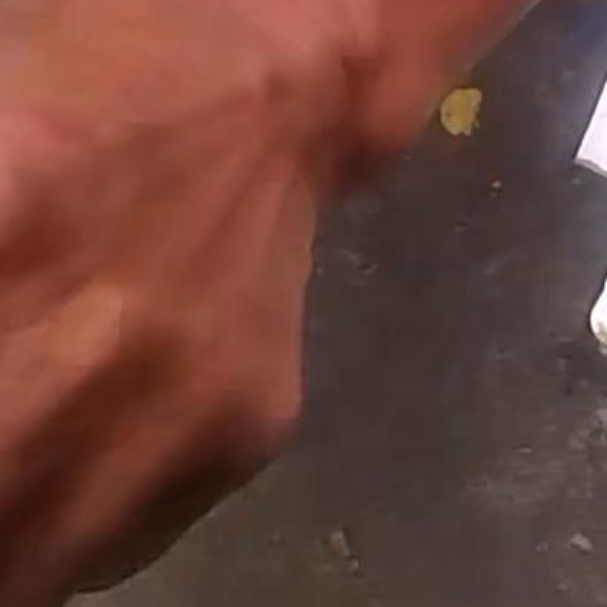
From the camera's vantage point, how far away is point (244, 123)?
0.544 feet

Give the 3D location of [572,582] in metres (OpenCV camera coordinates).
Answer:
(0.084, 0.086, 0.313)

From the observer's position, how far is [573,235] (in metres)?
0.35

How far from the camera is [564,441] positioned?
0.33 metres

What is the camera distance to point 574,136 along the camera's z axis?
0.36 m

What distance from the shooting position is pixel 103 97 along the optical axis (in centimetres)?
14.7

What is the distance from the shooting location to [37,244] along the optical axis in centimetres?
13.1

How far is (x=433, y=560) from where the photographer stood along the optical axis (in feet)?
1.04

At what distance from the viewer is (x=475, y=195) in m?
0.36

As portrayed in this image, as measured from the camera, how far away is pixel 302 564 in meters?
0.32

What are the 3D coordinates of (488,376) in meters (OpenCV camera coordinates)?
(0.062, 0.024, 0.335)

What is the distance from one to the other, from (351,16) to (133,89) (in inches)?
2.10

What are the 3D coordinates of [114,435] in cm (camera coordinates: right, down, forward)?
(-2.6, 1.8, 14.7)
